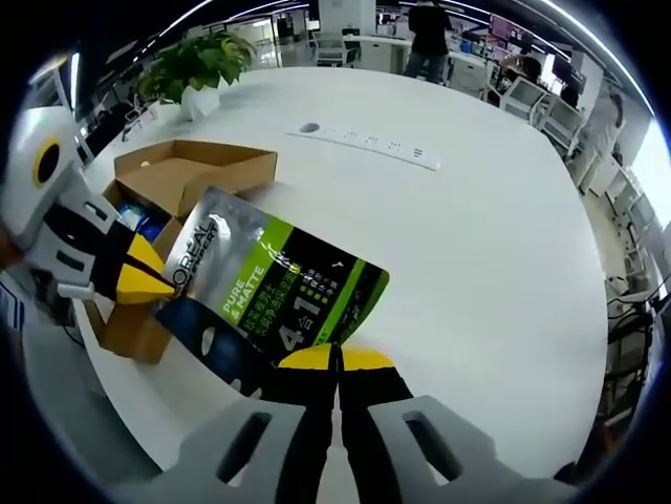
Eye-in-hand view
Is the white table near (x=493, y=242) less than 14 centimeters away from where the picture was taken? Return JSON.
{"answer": false}
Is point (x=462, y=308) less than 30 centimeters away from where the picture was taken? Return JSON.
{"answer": true}
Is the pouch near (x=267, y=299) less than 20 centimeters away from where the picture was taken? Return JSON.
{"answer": true}
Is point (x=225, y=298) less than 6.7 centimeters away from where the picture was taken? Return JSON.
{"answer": false}
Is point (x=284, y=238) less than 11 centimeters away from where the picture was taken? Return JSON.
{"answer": false}
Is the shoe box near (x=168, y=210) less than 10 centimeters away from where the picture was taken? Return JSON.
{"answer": false}
